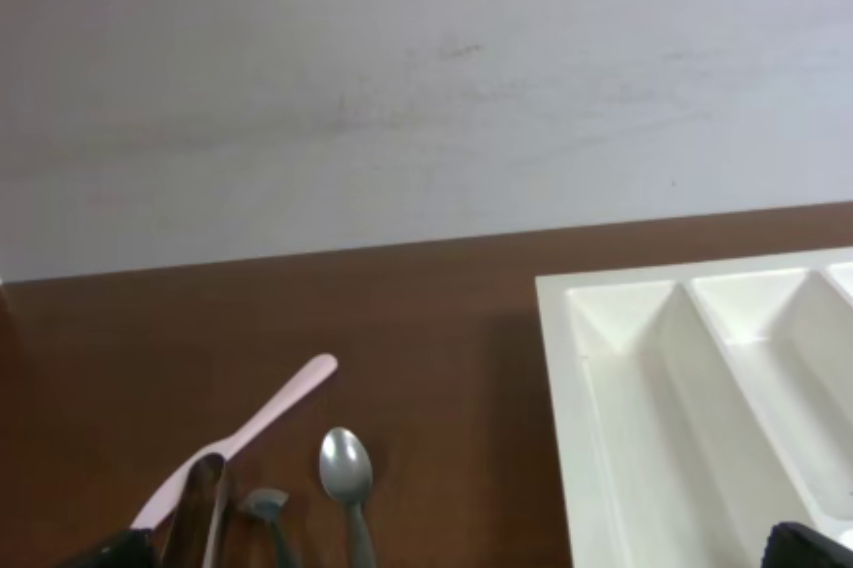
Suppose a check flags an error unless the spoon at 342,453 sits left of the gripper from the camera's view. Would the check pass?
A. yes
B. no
A. yes

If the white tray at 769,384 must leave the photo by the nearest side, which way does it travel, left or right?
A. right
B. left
A. right

